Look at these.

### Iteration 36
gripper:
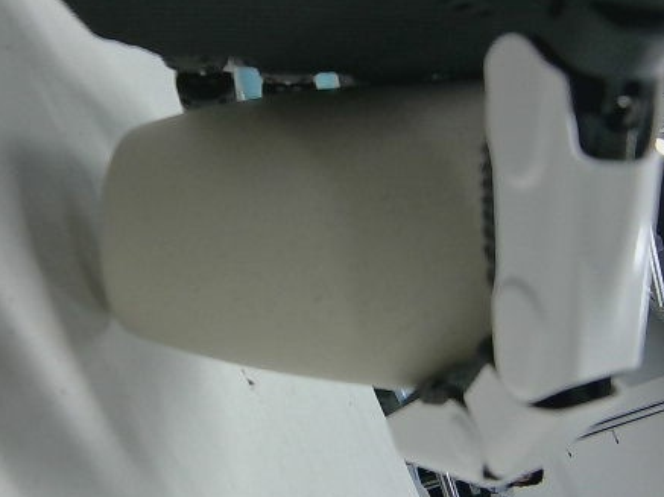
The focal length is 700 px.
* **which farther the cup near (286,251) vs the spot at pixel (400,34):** cup near (286,251)

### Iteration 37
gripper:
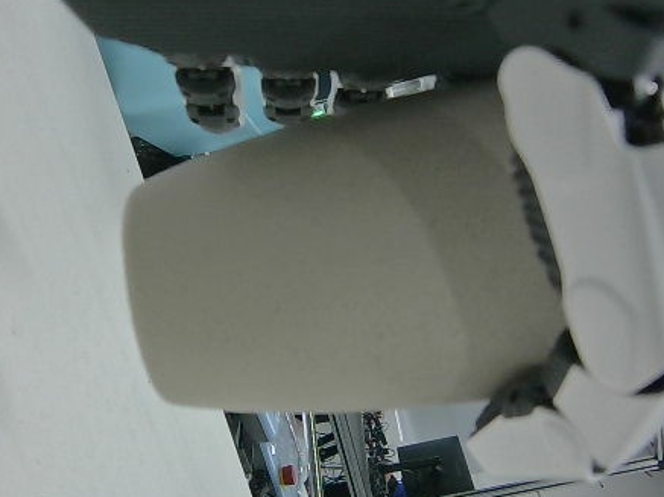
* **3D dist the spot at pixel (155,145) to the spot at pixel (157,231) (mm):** 553
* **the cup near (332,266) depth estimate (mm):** 118
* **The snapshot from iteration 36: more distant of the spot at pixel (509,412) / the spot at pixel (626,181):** spot at pixel (509,412)
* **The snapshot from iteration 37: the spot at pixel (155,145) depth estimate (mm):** 659
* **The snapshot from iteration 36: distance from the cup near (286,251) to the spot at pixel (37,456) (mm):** 62
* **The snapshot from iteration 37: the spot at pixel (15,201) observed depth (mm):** 335
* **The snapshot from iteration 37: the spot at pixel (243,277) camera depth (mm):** 123
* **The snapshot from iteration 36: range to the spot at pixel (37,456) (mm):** 129
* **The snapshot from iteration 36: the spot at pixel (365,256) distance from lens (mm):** 119
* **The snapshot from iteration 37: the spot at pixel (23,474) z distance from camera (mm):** 290
